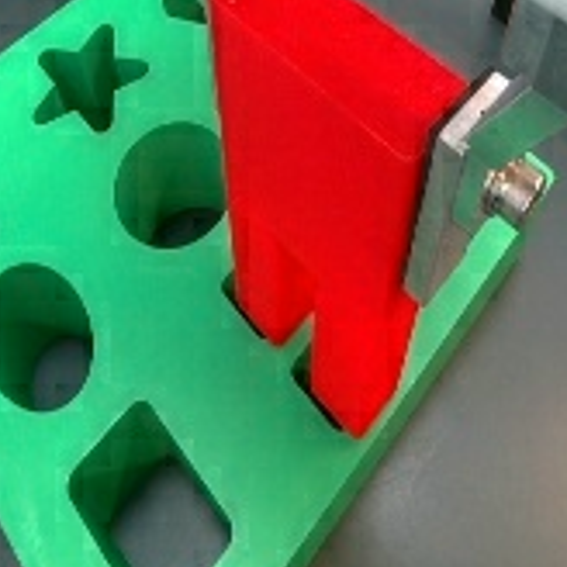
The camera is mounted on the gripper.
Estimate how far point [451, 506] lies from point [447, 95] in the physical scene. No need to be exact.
0.16 meters
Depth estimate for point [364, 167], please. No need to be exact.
0.12 meters
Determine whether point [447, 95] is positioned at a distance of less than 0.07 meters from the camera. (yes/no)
no
